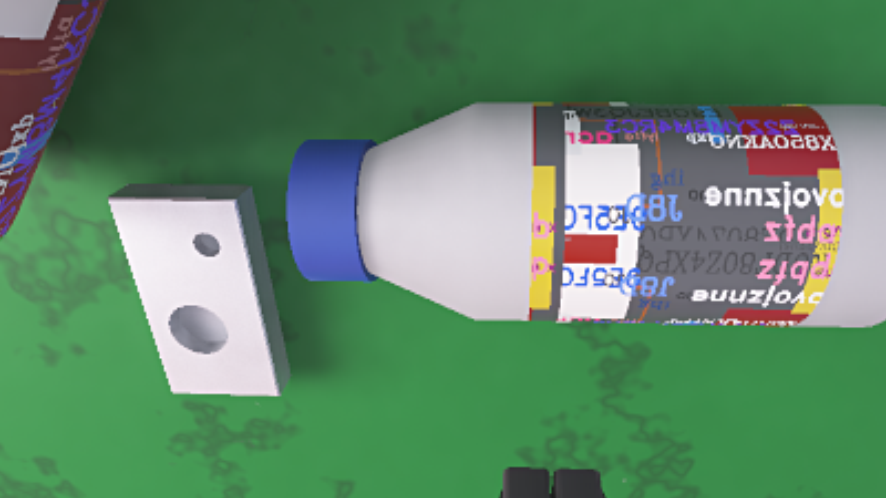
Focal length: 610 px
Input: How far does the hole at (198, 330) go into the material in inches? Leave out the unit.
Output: 0.2
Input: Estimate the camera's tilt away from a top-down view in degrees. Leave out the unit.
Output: 28
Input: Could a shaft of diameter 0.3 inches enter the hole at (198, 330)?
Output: Yep.
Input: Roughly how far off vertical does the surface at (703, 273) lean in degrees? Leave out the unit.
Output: 86
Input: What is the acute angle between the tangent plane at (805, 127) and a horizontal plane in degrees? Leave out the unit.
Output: 71
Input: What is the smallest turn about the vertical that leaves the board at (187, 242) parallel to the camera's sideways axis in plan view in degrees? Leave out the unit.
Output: 88
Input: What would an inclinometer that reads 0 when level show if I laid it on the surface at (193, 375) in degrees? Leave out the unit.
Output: 0
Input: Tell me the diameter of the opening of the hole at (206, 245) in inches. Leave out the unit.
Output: 0.3
